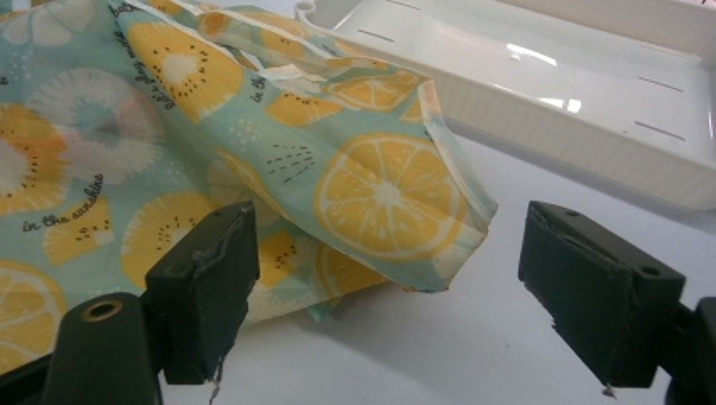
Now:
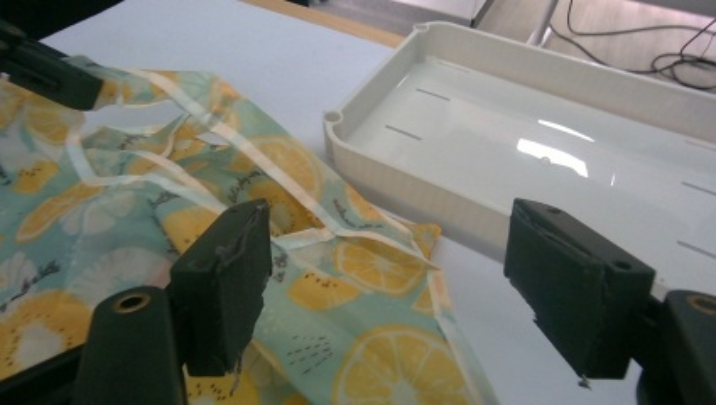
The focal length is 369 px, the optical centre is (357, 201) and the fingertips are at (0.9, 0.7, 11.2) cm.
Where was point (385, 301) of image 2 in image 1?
[372, 114]
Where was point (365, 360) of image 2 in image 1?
[348, 168]
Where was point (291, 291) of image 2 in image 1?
[269, 109]
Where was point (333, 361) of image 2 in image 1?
[315, 171]
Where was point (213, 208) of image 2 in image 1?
[182, 28]
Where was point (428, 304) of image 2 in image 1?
[417, 113]
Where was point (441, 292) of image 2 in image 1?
[431, 100]
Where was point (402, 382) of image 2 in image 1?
[386, 183]
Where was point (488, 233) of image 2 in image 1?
[473, 120]
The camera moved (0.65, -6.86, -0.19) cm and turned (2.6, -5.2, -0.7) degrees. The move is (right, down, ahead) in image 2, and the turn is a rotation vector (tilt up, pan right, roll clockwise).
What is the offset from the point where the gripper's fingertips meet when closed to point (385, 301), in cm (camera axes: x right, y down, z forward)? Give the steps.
Same point in image 1: (372, 114)
Lens distortion: small
Without the rotation = (372, 114) rotated by (-2.6, 5.2, 0.7) degrees = (406, 131)
Disparity in y = 131 − 301 = -170 px
Pixels from centre = 131 − 201 = -70 px
Depth = (focal length × move down − pixels from centre × move ahead) ÷ disparity = (369 × (-6.86) − (-70) × (-0.19)) ÷ (-170) = (-2531.34 − 13.3) ÷ (-170) = -2544.64 ÷ (-170) = 15.0 cm
Right of the camera = (x − centre x) × depth ÷ focal length = (385 − 357) × 15.0 ÷ 369 = 1.1 cm
Down from the camera = (y − centre y) × depth ÷ focal length = (301 − 201) × 15.0 ÷ 369 = 4.1 cm
From the fingertips = (right, down, depth) − fingertips = (1.1, 4.1, 15.0) − (0.9, 0.7, 11.2) = (0.2, 3.4, 3.8) cm
Between the fingers? no
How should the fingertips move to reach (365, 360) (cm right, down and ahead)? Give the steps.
Same point in image 1: (348, 168)
Lens distortion: small
Without the rotation = (348, 168) rotated by (-2.6, 5.2, 0.7) degrees = (382, 185)
Disparity in y = 185 − 360 = -175 px
Pixels from centre = 185 − 201 = -16 px
Depth = (focal length × move down − pixels from centre × move ahead) ÷ disparity = (369 × (-6.86) − (-16) × (-0.19)) ÷ (-175) = (-2531.34 − 3.04) ÷ (-175) = -2534.38 ÷ (-175) = 14.5 cm
Right of the camera = (x − centre x) × depth ÷ focal length = (365 − 357) × 14.5 ÷ 369 = 0.3 cm
Down from the camera = (y − centre y) × depth ÷ focal length = (360 − 201) × 14.5 ÷ 369 = 6.2 cm
From the fingertips = (right, down, depth) − fingertips = (0.3, 6.2, 14.5) − (0.9, 0.7, 11.2) = (-0.6, 5.5, 3.3) cm
Between the fingers? no
